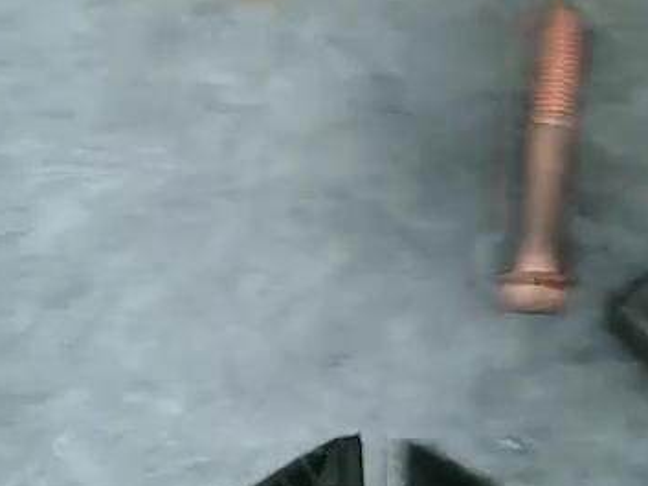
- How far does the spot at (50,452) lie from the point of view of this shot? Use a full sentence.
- From the lens, the spot at (50,452) is about 19.1 centimetres away.
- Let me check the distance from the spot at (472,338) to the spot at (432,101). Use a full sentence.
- The Euclidean distance from the spot at (472,338) to the spot at (432,101) measures 5.1 centimetres.
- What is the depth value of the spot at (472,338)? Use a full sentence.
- The camera is separated from the spot at (472,338) by 18.0 centimetres.
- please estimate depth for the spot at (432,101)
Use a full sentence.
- The camera is separated from the spot at (432,101) by 17.3 centimetres.
